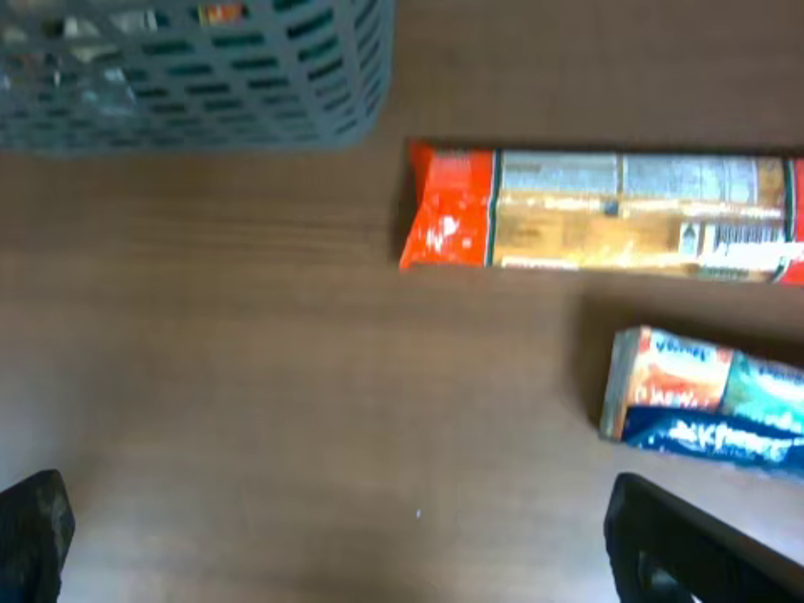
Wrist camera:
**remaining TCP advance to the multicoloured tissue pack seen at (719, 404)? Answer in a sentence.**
Looking down the gripper's axis, the fingertips are behind the multicoloured tissue pack seen at (719, 404) by 0.187 metres.

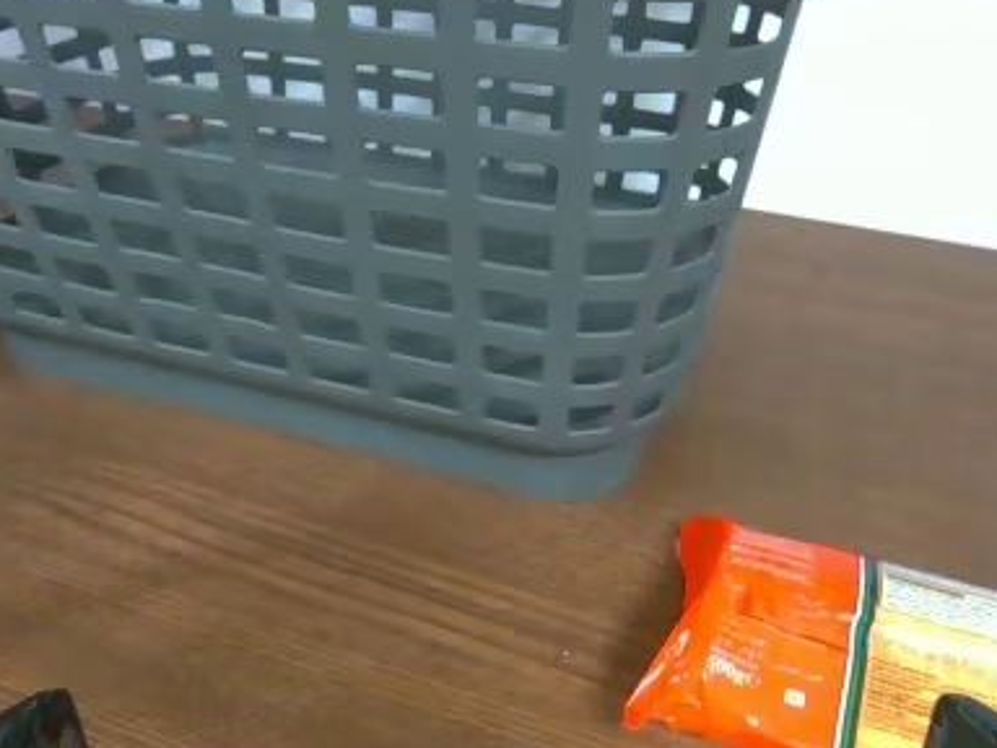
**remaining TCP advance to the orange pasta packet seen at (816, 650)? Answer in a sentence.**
Looking down the gripper's axis, the fingertips are behind the orange pasta packet seen at (816, 650) by 0.134 metres.

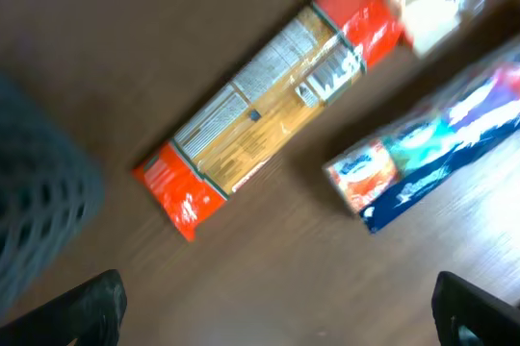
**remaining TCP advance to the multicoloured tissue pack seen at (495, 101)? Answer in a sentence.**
Looking down the gripper's axis, the fingertips are behind the multicoloured tissue pack seen at (495, 101) by 0.178 metres.

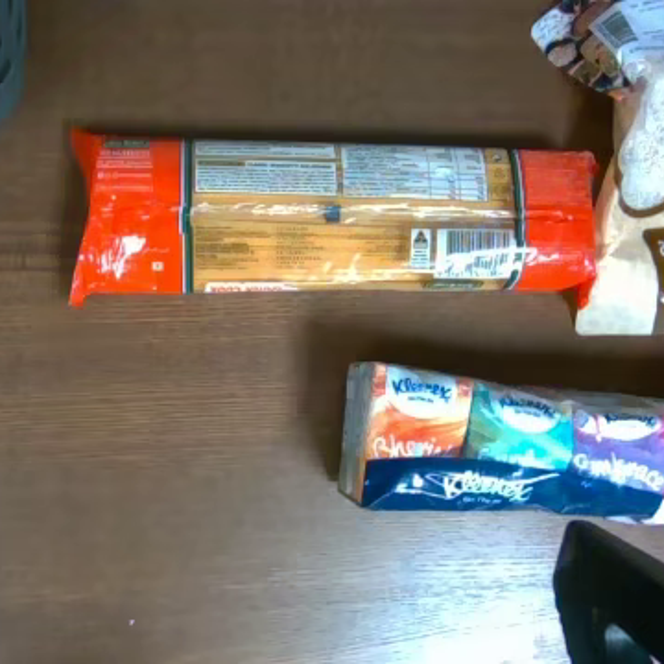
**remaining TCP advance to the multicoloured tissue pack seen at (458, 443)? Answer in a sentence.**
Looking down the gripper's axis, the fingertips are behind the multicoloured tissue pack seen at (458, 443) by 0.170 metres.

